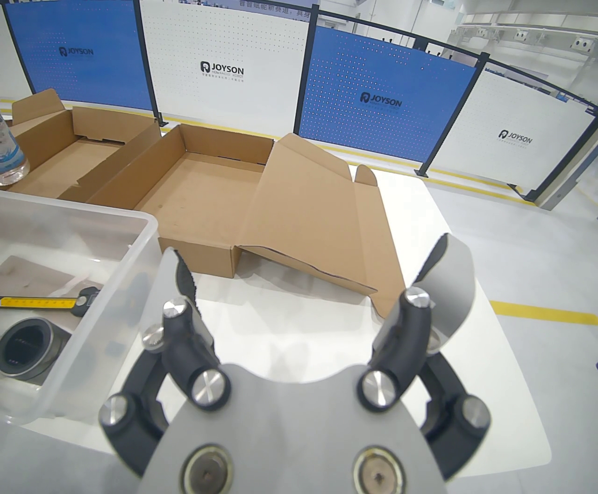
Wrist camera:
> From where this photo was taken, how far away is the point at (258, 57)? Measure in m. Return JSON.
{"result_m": 1.92}
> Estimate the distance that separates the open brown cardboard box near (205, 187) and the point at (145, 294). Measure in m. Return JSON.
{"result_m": 0.26}
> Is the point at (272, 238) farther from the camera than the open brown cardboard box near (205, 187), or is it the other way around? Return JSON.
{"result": "open brown cardboard box near (205, 187)"}
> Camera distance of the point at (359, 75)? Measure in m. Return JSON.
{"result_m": 1.94}
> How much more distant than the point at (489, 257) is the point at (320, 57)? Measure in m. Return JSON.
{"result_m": 0.25}
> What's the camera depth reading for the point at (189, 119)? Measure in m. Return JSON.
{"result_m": 2.38}
